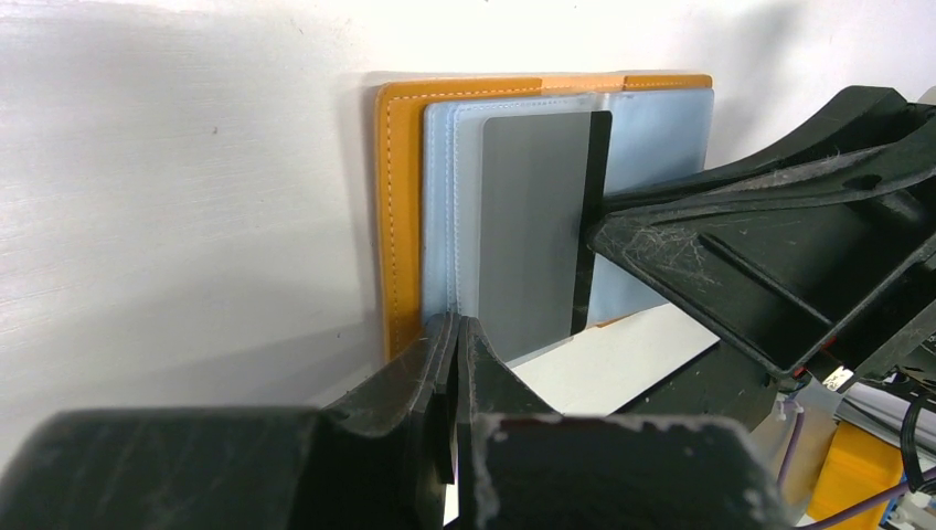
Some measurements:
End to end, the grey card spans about 8.5 cm.
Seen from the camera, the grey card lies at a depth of 15.0 cm.
